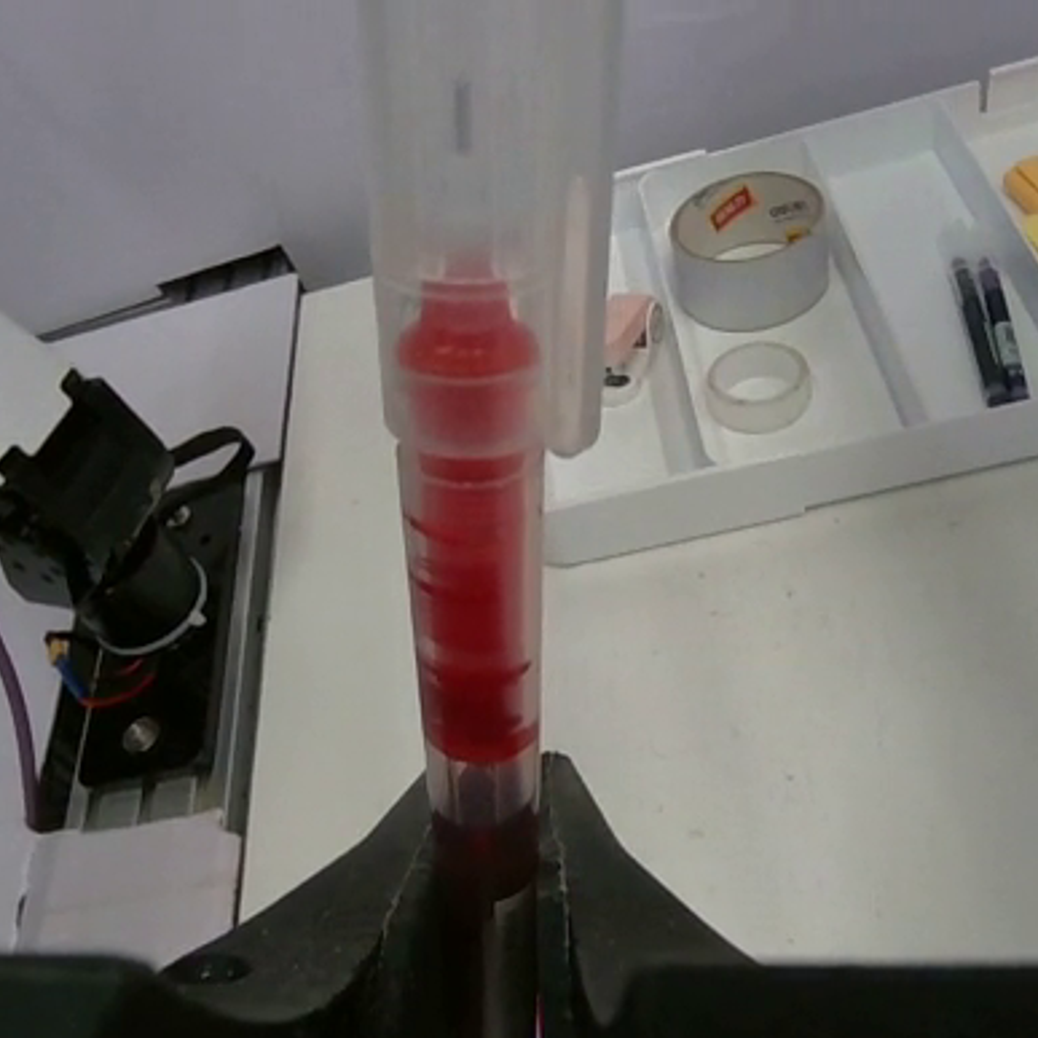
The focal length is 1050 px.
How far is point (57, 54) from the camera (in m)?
0.632
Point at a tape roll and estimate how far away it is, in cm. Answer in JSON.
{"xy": [749, 240], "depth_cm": 58.6}
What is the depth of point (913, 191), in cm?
62.1
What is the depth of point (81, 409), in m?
0.456
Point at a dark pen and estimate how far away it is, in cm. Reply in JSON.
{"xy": [1007, 341], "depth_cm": 52.1}
